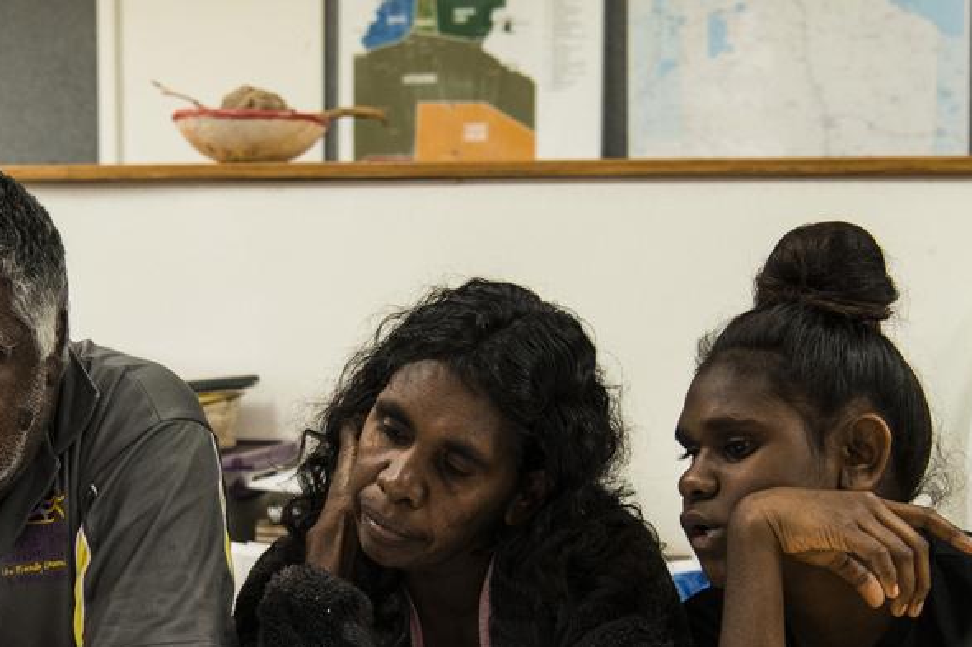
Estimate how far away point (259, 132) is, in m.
2.688
